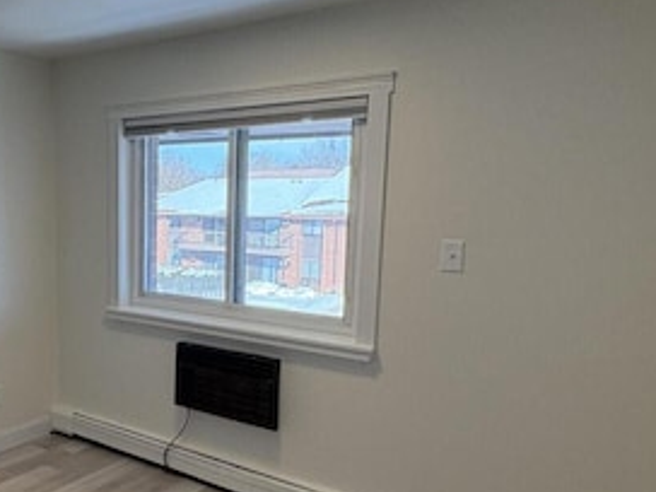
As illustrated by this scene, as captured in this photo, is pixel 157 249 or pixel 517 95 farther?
pixel 157 249

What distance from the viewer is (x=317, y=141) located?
2994 mm

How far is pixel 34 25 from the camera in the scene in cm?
280

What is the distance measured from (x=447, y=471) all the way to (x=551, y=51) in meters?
1.58

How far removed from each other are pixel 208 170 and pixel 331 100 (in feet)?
2.53

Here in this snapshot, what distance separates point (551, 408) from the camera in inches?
100

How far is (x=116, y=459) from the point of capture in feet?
11.0

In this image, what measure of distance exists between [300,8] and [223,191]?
916mm

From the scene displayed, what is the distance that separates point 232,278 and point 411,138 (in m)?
1.09

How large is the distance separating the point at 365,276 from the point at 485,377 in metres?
0.59

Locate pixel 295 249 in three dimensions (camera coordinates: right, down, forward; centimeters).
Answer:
(-18, 2, 308)

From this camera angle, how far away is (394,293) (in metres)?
2.77

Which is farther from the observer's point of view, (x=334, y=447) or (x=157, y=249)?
(x=157, y=249)

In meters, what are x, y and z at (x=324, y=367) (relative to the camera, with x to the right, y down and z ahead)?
(-0.04, 0.54, 2.93)

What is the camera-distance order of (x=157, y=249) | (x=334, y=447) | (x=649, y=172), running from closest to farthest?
1. (x=649, y=172)
2. (x=334, y=447)
3. (x=157, y=249)

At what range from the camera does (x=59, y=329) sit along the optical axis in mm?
3636

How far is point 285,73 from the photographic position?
9.57 feet

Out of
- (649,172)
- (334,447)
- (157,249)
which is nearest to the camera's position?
(649,172)

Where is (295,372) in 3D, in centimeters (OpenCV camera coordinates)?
(-17, 58, 299)

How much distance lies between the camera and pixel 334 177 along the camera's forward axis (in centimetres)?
297

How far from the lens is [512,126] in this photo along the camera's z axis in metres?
2.57

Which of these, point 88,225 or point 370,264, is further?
point 88,225

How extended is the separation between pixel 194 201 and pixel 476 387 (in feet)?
5.26
